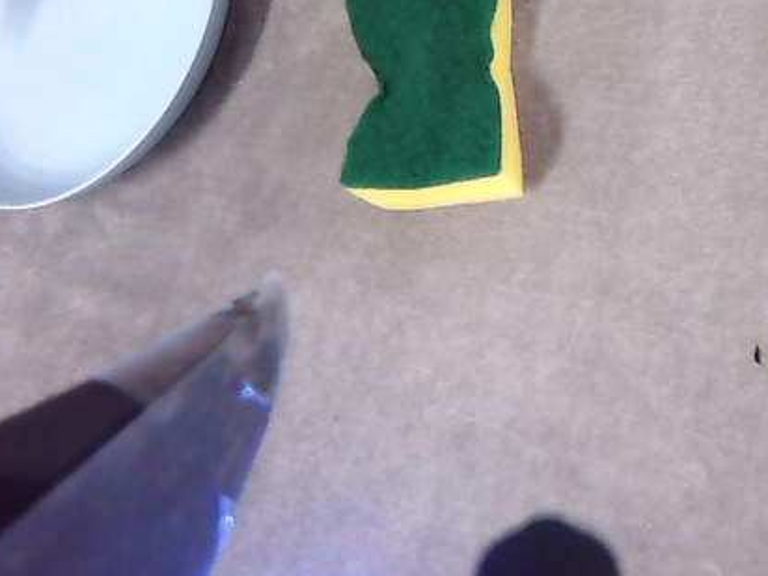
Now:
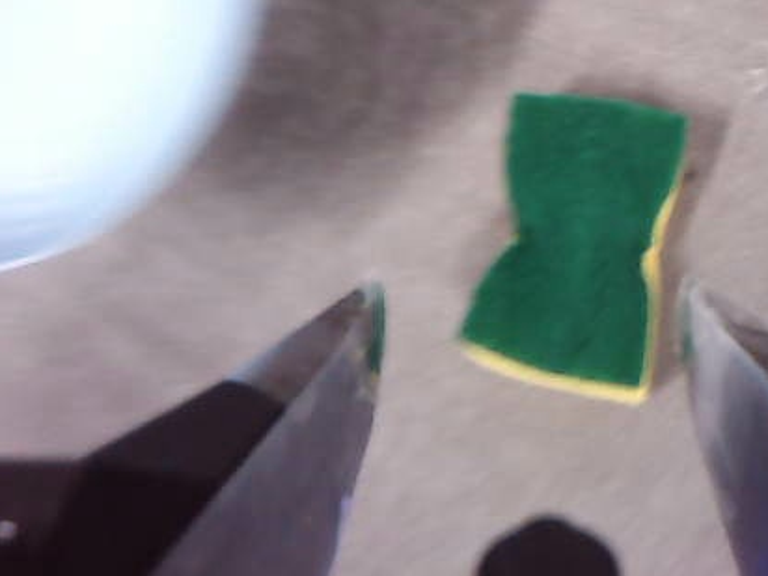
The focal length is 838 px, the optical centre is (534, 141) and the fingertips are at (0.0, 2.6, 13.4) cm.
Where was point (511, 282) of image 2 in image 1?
[377, 121]
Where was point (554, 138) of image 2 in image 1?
out of view
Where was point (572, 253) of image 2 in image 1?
[422, 80]
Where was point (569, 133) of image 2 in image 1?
out of view
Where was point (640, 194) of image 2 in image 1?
[469, 12]
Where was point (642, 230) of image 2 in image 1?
[481, 44]
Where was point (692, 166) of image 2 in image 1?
out of view
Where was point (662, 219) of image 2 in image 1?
[498, 29]
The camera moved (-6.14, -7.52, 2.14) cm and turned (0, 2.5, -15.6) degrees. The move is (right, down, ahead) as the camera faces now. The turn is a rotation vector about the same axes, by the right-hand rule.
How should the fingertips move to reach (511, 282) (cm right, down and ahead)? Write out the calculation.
In image 1: (377, 121)
Lens distortion: small
With the camera's turn undone = (377, 121) rotated by (0, -2.5, 15.6) degrees = (351, 74)
Parallax in y = 74 − 282 = -208 px
Pixels from centre = 74 − 141 = -67 px
Depth = (focal length × move down − pixels from centre × move ahead) / parallax = (838 × (-7.52) − (-67) × 2.14) / (-208) = (-6301.76 − (-143.38)) / (-208) = -6158.38 / (-208) = 29.6 cm
Right of the camera = (x − centre x) × depth / focal length = (511 − 534) × 29.6 / 838 = -0.8 cm
Down from the camera = (y − centre y) × depth / focal length = (282 − 141) × 29.6 / 838 = 5.0 cm
Offset = (right, down, depth) − fingertips = (-0.8, 5.0, 29.6) − (0.0, 2.6, 13.4) = (-0.8, 2.4, 16.2) cm
If I closed now, would that point be between the fingertips? no
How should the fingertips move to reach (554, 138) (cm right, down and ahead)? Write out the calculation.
In image 1: out of view, so can't triangulate
Depth by eye ≈ 30.5 cm
Right of the camera = (x − centre x) × depth / focal length = (554 − 534) × 30.5 / 838 = 0.7 cm
Down from the camera = (y − centre y) × depth / focal length = (138 − 141) × 30.5 / 838 = -0.1 cm
Offset = (right, down, depth) − fingertips = (0.7, -0.1, 30.5) − (0.0, 2.6, 13.4) = (0.7, -2.7, 17.1) cm
If I closed now, would that point be between the fingertips? no
